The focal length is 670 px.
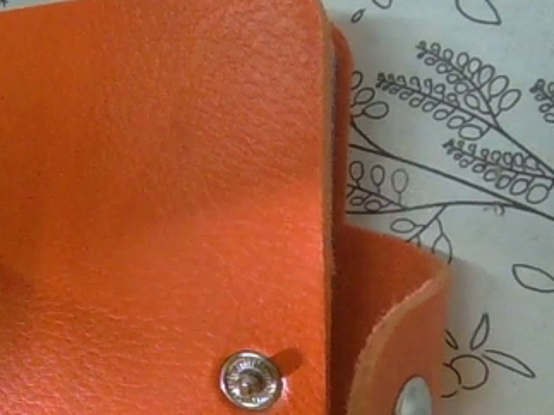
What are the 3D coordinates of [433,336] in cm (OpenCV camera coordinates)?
(2.0, 1.7, 8.7)

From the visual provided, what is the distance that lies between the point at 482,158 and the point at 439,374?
3.0 centimetres

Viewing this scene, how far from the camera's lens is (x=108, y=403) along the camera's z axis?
94 millimetres

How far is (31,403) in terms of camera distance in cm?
9.8

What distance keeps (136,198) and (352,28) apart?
3.9 centimetres

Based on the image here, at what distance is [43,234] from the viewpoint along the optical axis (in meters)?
0.10

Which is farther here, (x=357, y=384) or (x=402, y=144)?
(x=402, y=144)

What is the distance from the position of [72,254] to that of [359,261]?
0.04 m

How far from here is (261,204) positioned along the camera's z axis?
3.43 inches

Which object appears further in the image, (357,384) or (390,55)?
(390,55)

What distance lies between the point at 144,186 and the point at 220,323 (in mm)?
21

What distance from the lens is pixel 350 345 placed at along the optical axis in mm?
90

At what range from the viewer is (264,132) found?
87 millimetres

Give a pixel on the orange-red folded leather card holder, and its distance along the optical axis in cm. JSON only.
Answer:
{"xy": [127, 256], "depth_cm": 9.3}

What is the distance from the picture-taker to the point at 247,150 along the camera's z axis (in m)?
0.09

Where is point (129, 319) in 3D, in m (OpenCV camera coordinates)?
(-0.021, 0.016, 0.093)

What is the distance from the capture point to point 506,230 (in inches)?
3.70
